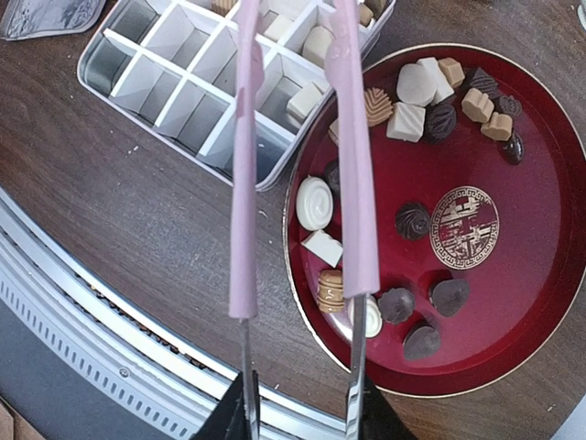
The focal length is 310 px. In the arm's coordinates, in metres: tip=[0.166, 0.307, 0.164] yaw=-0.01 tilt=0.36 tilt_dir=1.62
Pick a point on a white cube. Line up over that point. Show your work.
White cube: at (406, 123)
Where the gripper would land: (306, 279)
Offset right in the picture ≈ 0.077 m
Offset up in the picture ≈ 0.116 m
Picture right, in the arm's axes = (cos(yaw), sin(yaw)) = (cos(-0.01), sin(-0.01)) = (1.000, -0.010)
Picture up, in the arm's axes = (-sin(yaw), cos(yaw)) = (0.010, 1.000)
Move = offset right × picture right + offset up × picture up = 0.077 × (1.000, -0.010) + 0.116 × (0.010, 1.000) = (0.078, 0.115) m
New position = tip + move = (0.166, 0.307) + (0.078, 0.115) = (0.244, 0.422) m
Distance to move = √(0.078² + 0.115²) = 0.139 m
Lined up to begin with (within 0.02 m)? 0.139 ≥ 0.02, so no
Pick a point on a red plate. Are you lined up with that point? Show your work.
Red plate: at (526, 284)
Where the gripper would land: (306, 279)
Offset right in the picture ≈ 0.214 m
Offset up in the picture ≈ -0.023 m
Picture right, in the arm's axes = (cos(yaw), sin(yaw)) = (cos(-0.01), sin(-0.01)) = (1.000, -0.010)
Picture up, in the arm's axes = (-sin(yaw), cos(yaw)) = (0.010, 1.000)
Move = offset right × picture right + offset up × picture up = 0.214 × (1.000, -0.010) + (-0.023) × (0.010, 1.000) = (0.214, -0.025) m
New position = tip + move = (0.166, 0.307) + (0.214, -0.025) = (0.380, 0.282) m
Distance to move = √(0.214² + (-0.025)²) = 0.215 m
Lined up (within 0.02 m)? 0.215 ≥ 0.02, so no
